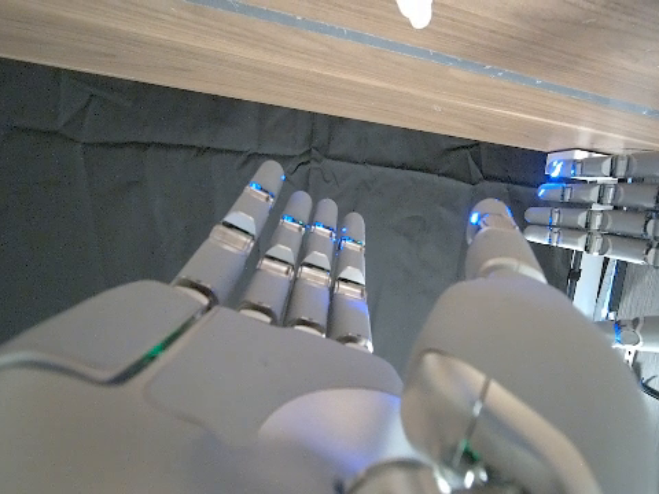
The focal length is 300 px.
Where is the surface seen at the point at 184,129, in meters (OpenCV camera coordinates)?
(-0.260, -0.197, 0.594)

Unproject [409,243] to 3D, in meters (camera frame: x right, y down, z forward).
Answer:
(0.199, -0.007, 0.725)

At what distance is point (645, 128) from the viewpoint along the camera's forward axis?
42.8 centimetres

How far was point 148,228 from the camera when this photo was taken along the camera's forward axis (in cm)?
63.0

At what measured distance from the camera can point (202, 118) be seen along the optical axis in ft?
1.945

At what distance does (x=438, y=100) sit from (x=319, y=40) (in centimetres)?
20.0

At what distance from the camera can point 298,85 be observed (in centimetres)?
42.2

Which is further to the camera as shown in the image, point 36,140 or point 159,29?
point 36,140

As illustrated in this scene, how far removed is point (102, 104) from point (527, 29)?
0.633 m

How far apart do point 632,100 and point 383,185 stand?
42.4 centimetres

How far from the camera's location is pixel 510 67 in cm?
30.1

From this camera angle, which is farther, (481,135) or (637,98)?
(481,135)

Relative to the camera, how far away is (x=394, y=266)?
735 mm

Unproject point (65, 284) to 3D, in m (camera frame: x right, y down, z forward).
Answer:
(-0.493, 0.067, 0.633)

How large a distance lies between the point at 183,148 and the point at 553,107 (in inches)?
24.14

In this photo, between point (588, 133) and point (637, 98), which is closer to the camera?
point (637, 98)

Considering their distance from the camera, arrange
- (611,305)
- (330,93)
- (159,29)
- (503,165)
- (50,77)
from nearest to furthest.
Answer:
(159,29) < (330,93) < (50,77) < (503,165) < (611,305)

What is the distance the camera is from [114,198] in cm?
60.7

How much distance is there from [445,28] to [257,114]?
1.404 feet

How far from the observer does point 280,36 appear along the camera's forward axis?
0.303 metres

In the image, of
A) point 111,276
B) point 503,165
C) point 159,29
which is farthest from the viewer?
point 503,165

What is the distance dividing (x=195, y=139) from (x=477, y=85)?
489 mm

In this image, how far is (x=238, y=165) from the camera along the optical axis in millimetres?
625
